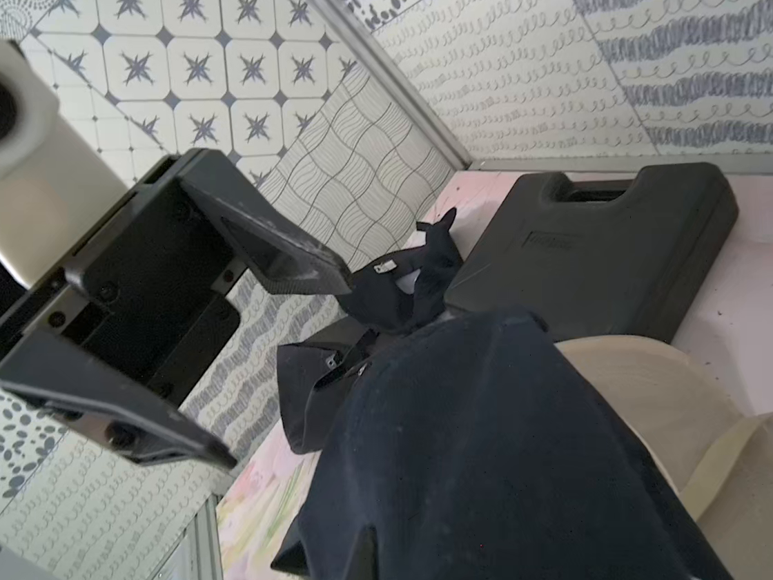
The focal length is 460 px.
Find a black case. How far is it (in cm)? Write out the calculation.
Position in the image: (600, 253)
Opposite edges: (474, 249), (717, 252)
Size in pixels = √((717 - 474)² + (252 - 249)²) = 243 px
Real size ≈ 23.1 cm
Distance = focal length × real size / size in pixels = 460 × 23.1 / 243 = 43.7 cm
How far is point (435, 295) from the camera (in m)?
0.60
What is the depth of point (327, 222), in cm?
82.0
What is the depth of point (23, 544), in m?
0.72
